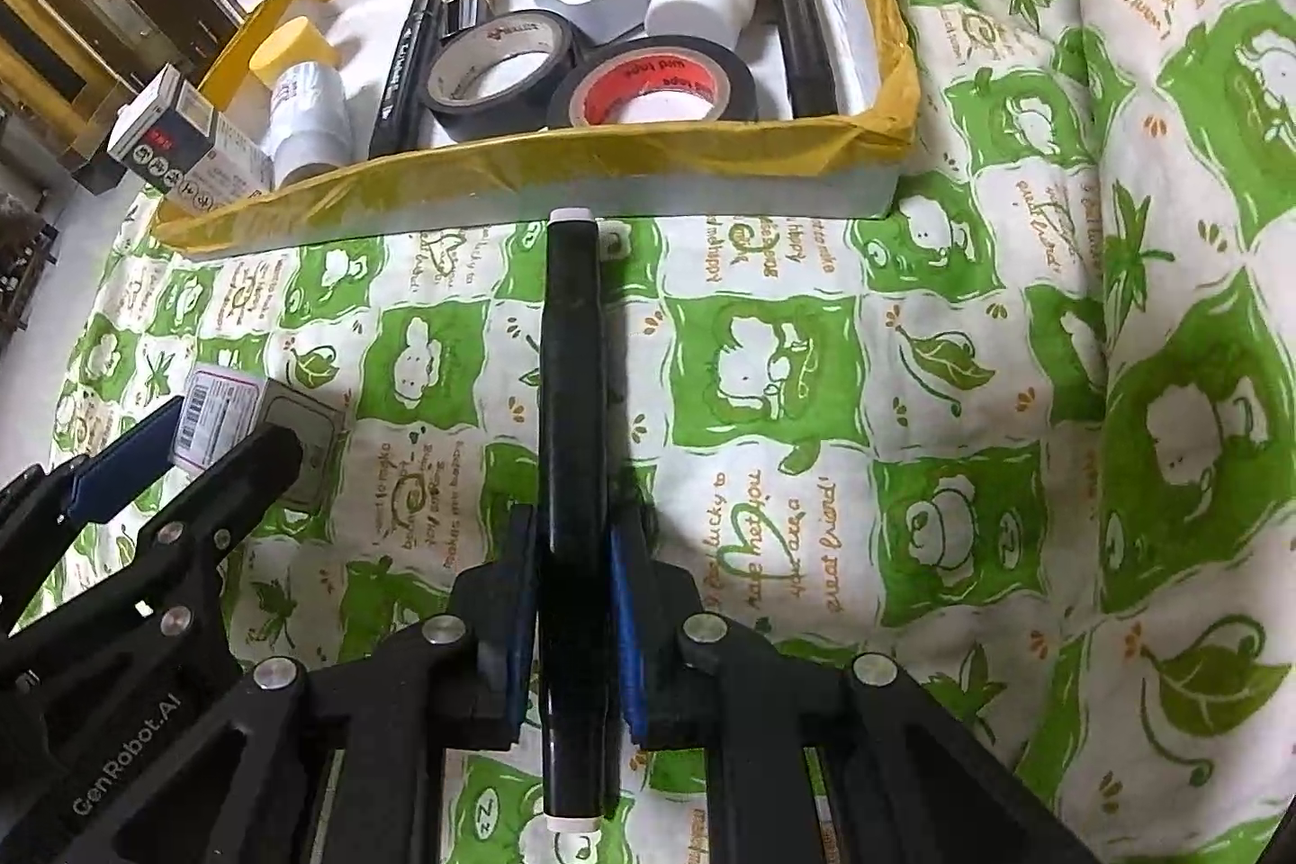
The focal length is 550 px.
- Compute the depth of the black marker in camera coordinates.
- About 0.115m.
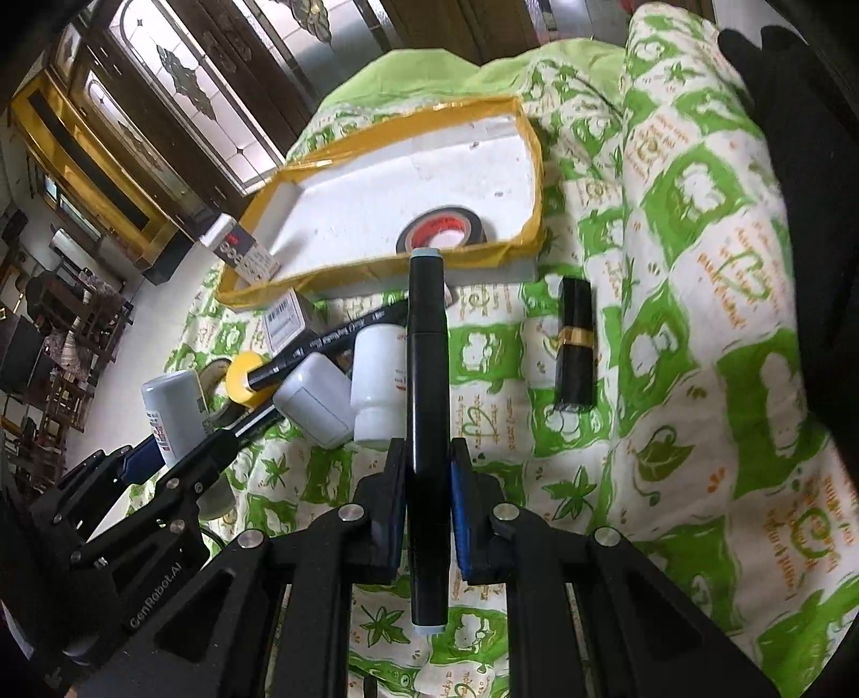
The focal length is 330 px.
- Compute the depth of the yellow roll in camera coordinates.
- About 0.214m.
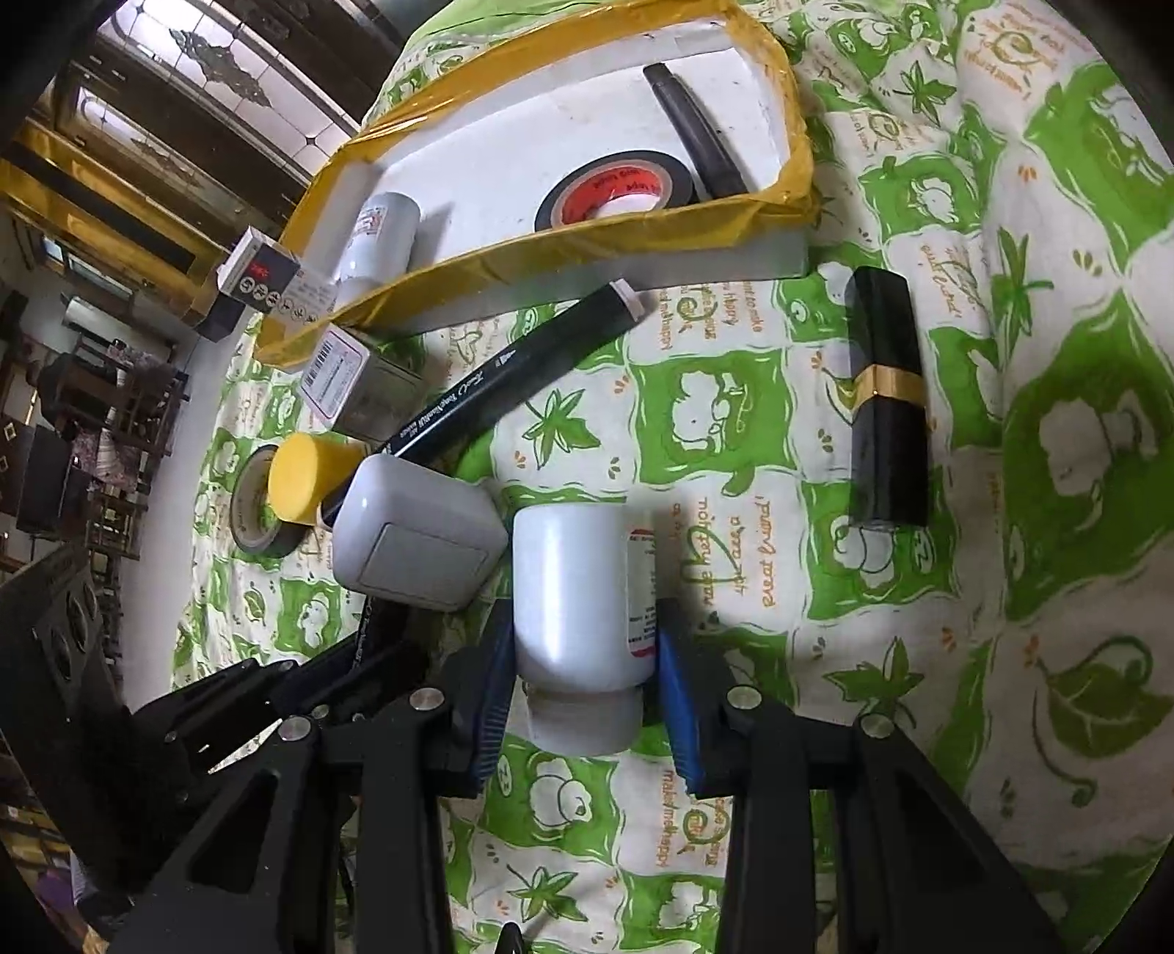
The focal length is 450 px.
- Compute the depth of the black lipstick in camera coordinates.
- About 0.093m.
